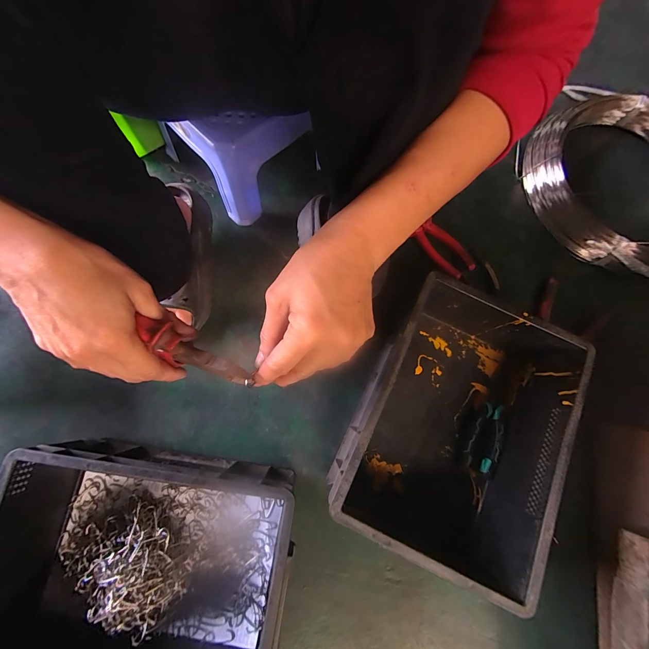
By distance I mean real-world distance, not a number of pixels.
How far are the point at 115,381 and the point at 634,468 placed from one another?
33.59 inches

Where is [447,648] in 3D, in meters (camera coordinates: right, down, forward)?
(0.171, 0.448, 0.403)

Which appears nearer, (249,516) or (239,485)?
(239,485)

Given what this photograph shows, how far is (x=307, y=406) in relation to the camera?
47.6 centimetres

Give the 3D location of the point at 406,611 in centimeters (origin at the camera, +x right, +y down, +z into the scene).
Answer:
(11.2, 39.5, 40.1)

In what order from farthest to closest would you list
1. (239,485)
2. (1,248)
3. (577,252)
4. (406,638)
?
1. (577,252)
2. (406,638)
3. (239,485)
4. (1,248)

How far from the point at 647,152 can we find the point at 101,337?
986 millimetres

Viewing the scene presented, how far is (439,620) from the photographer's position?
400 mm

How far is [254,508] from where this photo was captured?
0.435 m

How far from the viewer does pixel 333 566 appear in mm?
420

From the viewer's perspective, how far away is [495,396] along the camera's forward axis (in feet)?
1.575

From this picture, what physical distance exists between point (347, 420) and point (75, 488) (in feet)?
1.358

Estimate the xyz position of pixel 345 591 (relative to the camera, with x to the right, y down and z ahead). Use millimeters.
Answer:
(29, 377, 412)

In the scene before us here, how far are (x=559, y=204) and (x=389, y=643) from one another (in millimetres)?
751

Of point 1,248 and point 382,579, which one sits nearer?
point 1,248

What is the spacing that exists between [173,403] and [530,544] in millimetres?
515

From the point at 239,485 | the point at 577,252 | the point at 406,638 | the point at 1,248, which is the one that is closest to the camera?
the point at 1,248

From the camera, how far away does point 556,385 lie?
41.1 cm

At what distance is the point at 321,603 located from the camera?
0.413 m

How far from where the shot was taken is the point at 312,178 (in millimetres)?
567

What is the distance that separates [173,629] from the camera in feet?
1.291

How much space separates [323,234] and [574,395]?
0.401 m
